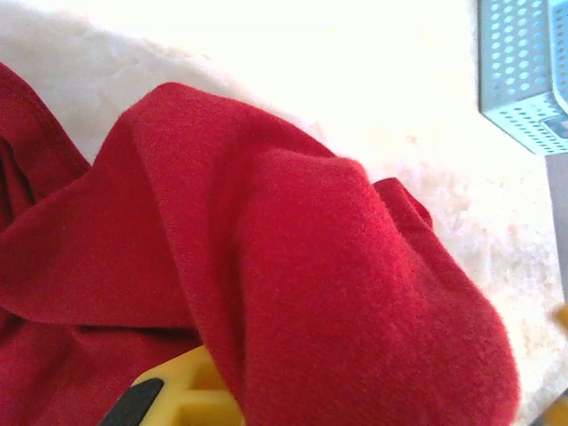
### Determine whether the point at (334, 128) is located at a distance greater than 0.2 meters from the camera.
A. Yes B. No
A. Yes

